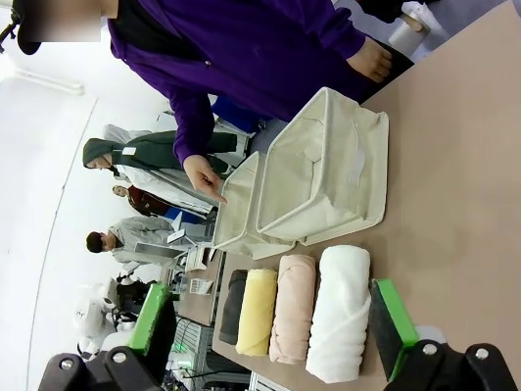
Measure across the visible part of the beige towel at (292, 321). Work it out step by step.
Real size ≈ 21.3 cm
Edge pixels: (287, 363), (300, 255)
Size in pixels = √((300 - 287)² + (363 - 255)²) = 109 px
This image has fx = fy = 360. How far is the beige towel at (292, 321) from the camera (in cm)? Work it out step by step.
Distance = focal length × real size / size in pixels = 360 × 21.3 / 109 = 70.3 cm
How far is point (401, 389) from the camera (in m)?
0.080
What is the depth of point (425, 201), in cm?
49.1
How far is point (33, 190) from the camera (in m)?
4.600
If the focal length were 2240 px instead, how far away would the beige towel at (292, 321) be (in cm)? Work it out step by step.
Distance = focal length × real size / size in pixels = 2240 × 21.3 / 109 = 437.7 cm
